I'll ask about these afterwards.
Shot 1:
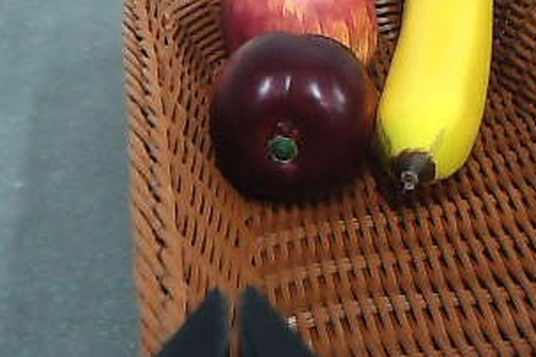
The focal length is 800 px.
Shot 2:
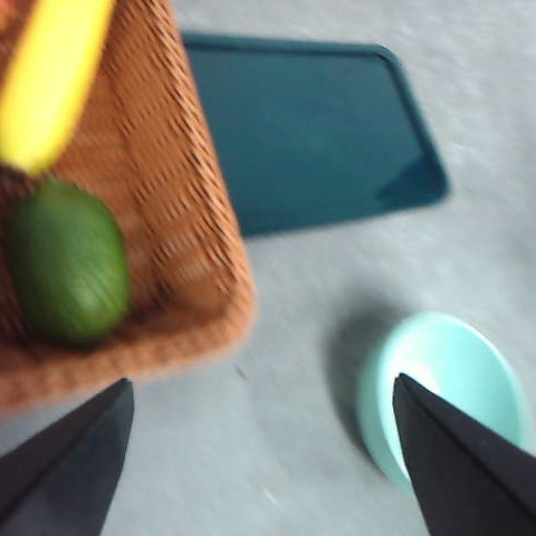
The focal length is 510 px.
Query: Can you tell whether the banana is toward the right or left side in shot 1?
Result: Right.
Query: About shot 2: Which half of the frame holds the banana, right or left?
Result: Left.
